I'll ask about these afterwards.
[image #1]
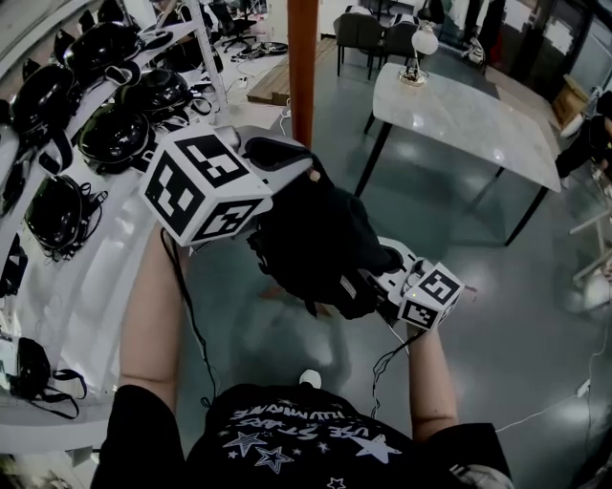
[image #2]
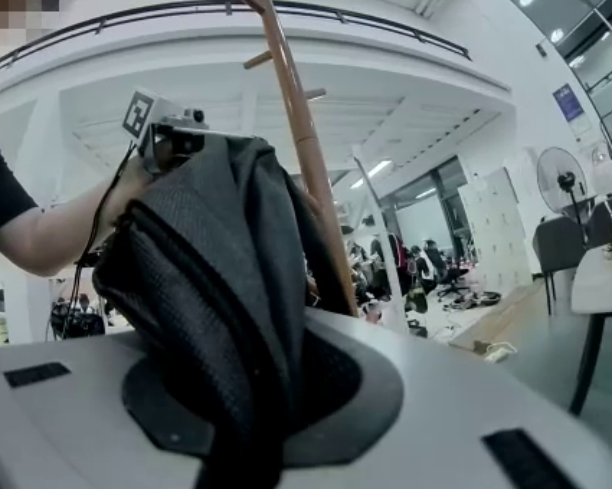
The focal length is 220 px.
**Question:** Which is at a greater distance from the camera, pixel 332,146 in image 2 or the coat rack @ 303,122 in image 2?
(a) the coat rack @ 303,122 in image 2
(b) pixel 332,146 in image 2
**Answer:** (b) pixel 332,146 in image 2

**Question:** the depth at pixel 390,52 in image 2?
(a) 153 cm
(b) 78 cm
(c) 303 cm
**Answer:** (a) 153 cm

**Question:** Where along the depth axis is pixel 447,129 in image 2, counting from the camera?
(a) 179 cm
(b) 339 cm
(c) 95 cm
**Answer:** (b) 339 cm

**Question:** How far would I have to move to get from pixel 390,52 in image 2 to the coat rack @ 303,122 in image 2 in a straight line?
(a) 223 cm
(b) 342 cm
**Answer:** (a) 223 cm

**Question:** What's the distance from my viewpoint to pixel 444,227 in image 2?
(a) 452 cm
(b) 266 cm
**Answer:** (a) 452 cm

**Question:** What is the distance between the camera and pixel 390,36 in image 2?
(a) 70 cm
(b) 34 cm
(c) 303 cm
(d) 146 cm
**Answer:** (d) 146 cm

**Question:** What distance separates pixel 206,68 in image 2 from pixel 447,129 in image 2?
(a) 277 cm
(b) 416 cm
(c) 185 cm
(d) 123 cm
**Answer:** (b) 416 cm

